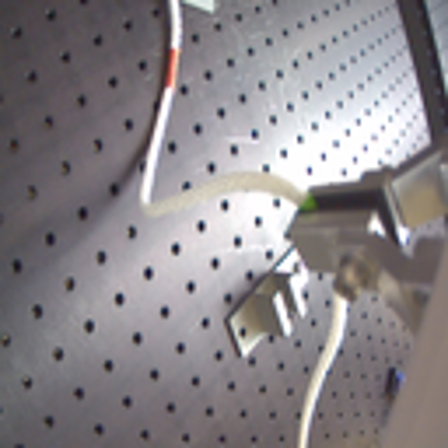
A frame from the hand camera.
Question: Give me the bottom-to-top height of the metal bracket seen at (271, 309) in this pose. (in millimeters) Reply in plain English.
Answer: I'd say 28 millimeters.

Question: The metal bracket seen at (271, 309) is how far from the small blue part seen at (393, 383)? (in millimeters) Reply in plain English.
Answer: Around 255 millimeters, point to point.

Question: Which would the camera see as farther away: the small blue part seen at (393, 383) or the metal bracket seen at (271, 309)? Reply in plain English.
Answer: The small blue part, I'd say.

